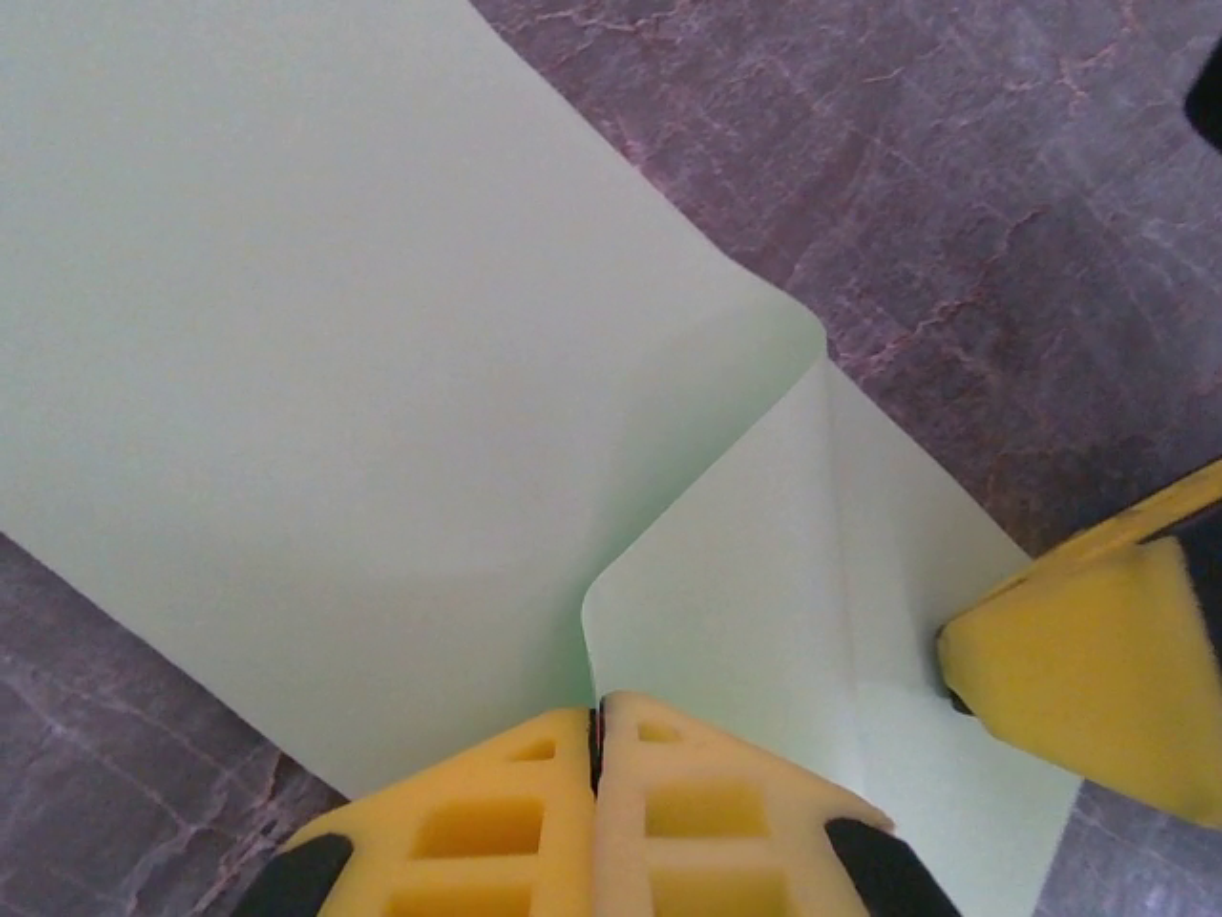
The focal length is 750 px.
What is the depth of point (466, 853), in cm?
7.2
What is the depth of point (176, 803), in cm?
8.5
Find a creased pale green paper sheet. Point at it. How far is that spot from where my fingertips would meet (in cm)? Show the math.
Where the fingertips would meet: at (611, 738), depth ≈ 9.4 cm
Creased pale green paper sheet: at (371, 358), depth ≈ 10.1 cm
Forward = object depth - fingertip depth = 10.1 - 9.4 = 0.7 cm
Right of the fingertips ≈ -3.2 cm
Down from the fingertips ≈ -4.8 cm
Distance = √(forward² + right² + down²) = √(0.7² + (-3.2)² + (-4.8)²) = 5.8 cm
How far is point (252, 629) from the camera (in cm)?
9.0
